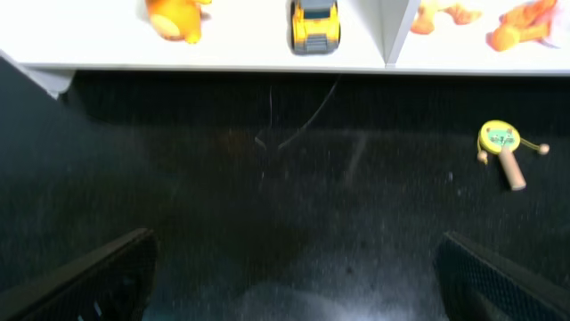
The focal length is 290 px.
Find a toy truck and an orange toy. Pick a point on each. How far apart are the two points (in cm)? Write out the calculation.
Toy truck: pixel (315, 25), depth ~ 34.4 cm
Orange toy: pixel (173, 13), depth ~ 36.0 cm
Difference across the image ~ 17.8 cm
Depth difference = 36.0 - 34.4 = 1.6 cm
Straight-line distance = sqrt(difference across the image**2 + depth difference**2) = sqrt(17.8**2 + 1.6**2) = 17.9 cm
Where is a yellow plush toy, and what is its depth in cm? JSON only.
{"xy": [464, 19], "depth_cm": 37.3}
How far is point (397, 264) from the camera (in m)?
0.353
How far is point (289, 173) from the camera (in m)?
0.416
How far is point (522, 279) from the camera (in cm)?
6.7
